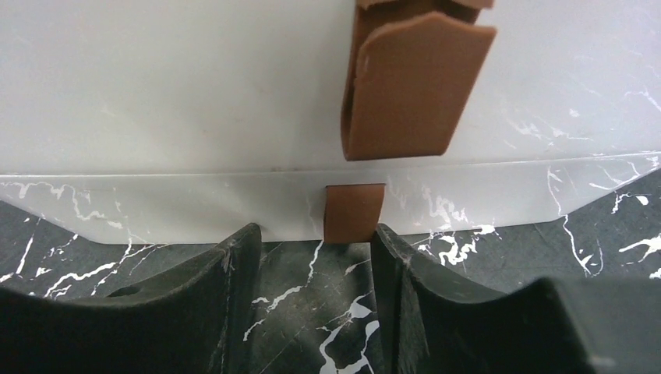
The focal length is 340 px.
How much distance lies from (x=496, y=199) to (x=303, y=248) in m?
0.091

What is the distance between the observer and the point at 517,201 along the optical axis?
14.5 centimetres

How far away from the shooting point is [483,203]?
14.4cm

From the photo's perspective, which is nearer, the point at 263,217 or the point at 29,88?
the point at 29,88

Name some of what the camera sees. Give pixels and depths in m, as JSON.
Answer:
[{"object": "larger brown handle", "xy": [409, 78], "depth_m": 0.061}, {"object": "lowest brown handle", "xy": [354, 213], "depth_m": 0.126}]

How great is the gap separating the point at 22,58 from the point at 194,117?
0.035 metres

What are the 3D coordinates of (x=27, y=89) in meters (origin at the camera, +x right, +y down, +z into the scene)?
(-0.070, -0.024, 0.078)

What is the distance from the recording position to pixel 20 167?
10.2cm

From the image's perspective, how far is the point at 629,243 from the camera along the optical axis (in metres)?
0.180

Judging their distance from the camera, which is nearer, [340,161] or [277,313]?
[340,161]

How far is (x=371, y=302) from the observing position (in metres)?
0.160

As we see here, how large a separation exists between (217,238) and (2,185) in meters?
0.078

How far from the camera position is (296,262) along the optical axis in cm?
16.5

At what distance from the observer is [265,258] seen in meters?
0.166

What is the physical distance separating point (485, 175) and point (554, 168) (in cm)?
2.4

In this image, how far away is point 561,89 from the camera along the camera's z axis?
0.081 metres

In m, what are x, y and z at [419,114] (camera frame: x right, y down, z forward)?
(0.018, -0.015, 0.068)

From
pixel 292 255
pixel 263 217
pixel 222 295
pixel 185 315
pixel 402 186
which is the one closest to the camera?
pixel 185 315
